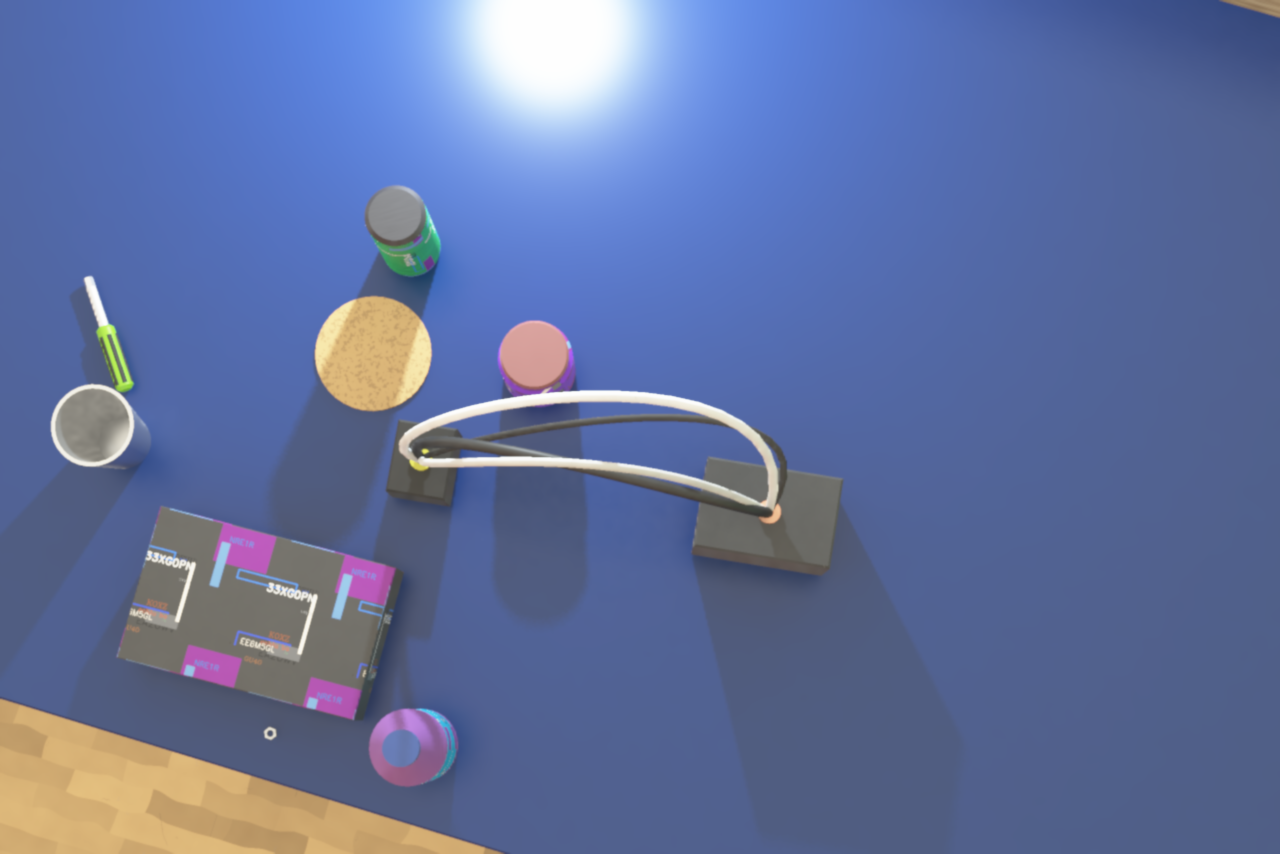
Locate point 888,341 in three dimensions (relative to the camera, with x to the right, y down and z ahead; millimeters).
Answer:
(225, -78, 1927)

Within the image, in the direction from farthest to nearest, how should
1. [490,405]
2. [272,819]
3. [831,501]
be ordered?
[272,819], [831,501], [490,405]

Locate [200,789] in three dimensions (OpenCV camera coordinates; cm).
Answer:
(-52.5, 43.3, 253.9)

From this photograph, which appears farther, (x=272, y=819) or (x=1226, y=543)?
(x=272, y=819)

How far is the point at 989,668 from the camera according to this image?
6.190ft

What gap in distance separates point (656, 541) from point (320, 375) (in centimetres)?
33.9

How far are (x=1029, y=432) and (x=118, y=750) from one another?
1223 mm

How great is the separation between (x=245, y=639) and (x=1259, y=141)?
3.343 feet

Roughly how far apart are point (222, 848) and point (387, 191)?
41.15 inches

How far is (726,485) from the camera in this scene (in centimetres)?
181.6

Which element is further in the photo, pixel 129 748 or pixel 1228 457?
pixel 129 748

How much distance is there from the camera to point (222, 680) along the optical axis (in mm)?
1823

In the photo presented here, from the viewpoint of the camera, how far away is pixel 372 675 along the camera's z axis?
1866mm

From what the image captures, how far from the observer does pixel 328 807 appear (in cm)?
253.6

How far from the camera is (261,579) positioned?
1.835 m

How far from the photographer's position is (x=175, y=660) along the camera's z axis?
1.825 meters

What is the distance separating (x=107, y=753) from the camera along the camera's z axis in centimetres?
254.5
